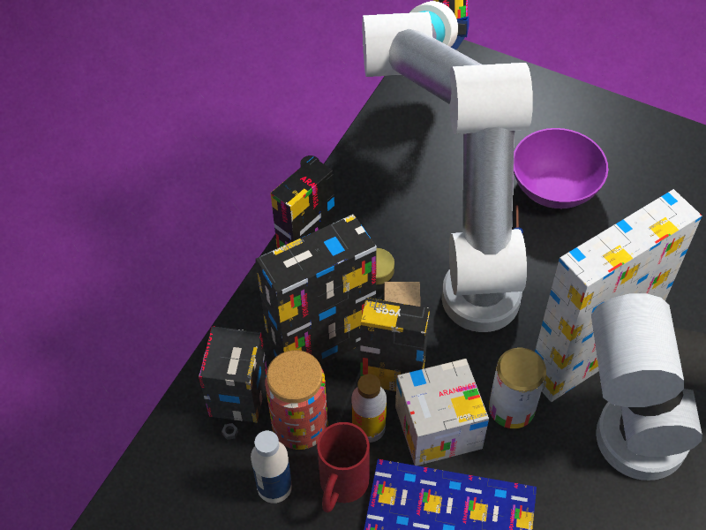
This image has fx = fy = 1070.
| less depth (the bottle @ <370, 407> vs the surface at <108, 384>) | bottle @ <370, 407> |
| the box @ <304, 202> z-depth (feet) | 5.1 |
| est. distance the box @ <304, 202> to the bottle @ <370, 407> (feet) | 1.0 |
